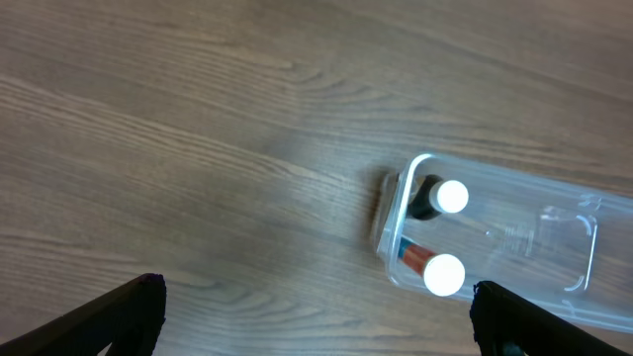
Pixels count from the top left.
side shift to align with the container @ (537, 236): 0.288 m right
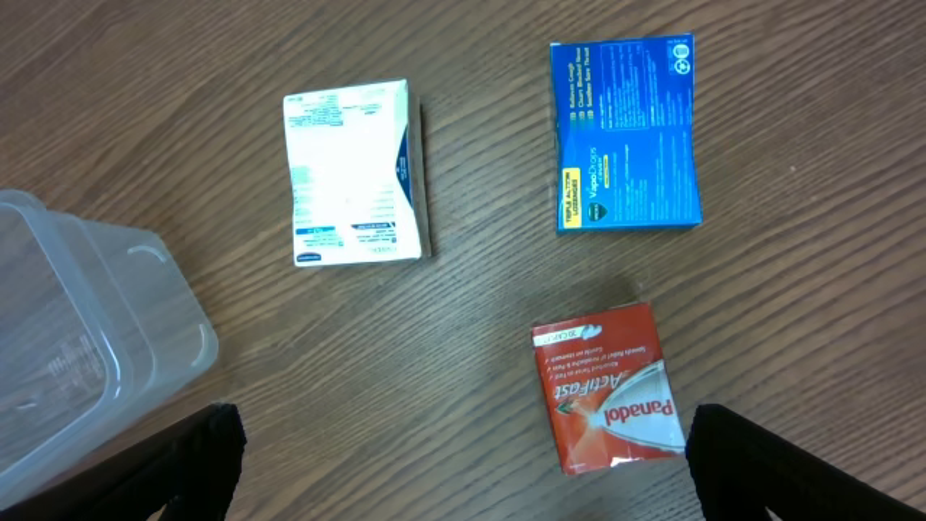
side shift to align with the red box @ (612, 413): 0.087 m right
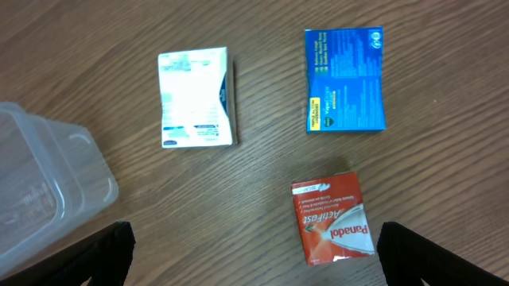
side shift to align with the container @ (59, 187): 0.176 m left
